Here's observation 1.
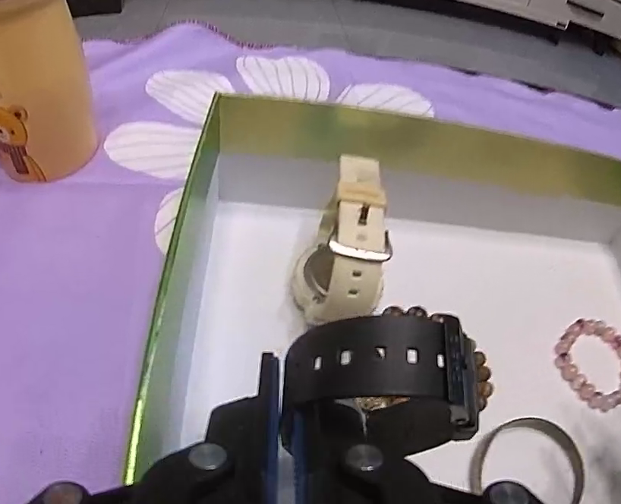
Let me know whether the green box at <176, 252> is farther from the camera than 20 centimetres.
no
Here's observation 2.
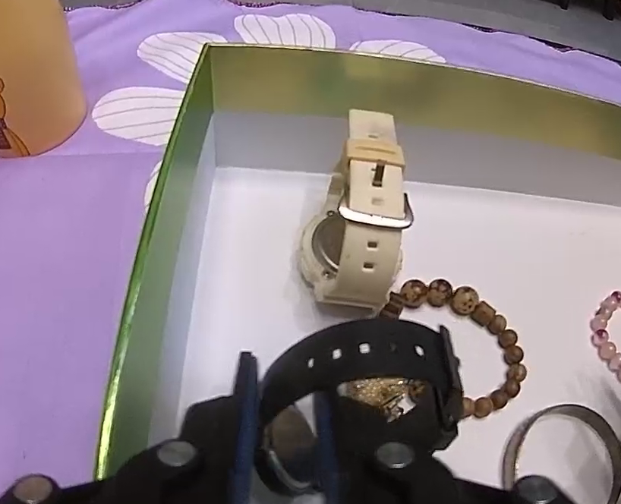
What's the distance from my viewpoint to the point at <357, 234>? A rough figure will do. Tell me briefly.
15 centimetres or so.
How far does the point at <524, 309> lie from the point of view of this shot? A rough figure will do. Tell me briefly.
Roughly 20 centimetres from the viewpoint.
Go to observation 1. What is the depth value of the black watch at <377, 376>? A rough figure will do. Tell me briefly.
The depth is 9 centimetres.
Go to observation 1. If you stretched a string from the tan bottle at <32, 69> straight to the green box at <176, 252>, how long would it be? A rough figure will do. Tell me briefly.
approx 15 centimetres
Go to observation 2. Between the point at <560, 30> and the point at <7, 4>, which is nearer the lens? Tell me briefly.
The point at <7, 4>, by the look of it.
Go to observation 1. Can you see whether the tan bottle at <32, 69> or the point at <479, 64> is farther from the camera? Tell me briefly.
I think the point at <479, 64>.
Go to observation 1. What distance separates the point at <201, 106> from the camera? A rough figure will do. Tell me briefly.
About 32 centimetres.
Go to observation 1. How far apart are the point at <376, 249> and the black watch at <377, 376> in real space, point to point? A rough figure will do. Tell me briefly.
That's roughly 9 centimetres.
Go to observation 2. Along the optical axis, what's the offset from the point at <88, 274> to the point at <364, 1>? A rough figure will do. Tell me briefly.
About 115 centimetres.
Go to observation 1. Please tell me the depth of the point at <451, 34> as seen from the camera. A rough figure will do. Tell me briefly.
157 centimetres.
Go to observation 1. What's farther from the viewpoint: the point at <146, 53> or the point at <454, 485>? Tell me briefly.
The farther one is the point at <146, 53>.
